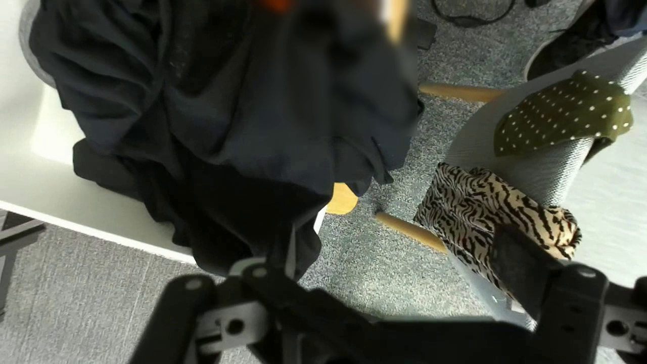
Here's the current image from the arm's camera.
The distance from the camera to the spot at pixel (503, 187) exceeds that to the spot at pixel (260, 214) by 9.0 centimetres.
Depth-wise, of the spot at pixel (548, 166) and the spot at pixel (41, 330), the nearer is the spot at pixel (548, 166).
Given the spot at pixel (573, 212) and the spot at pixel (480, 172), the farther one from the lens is the spot at pixel (573, 212).
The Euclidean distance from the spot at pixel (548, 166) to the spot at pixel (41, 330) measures 161.9 centimetres.
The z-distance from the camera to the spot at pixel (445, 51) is 114.2 centimetres.
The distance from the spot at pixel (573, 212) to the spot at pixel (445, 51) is 64.7 centimetres.
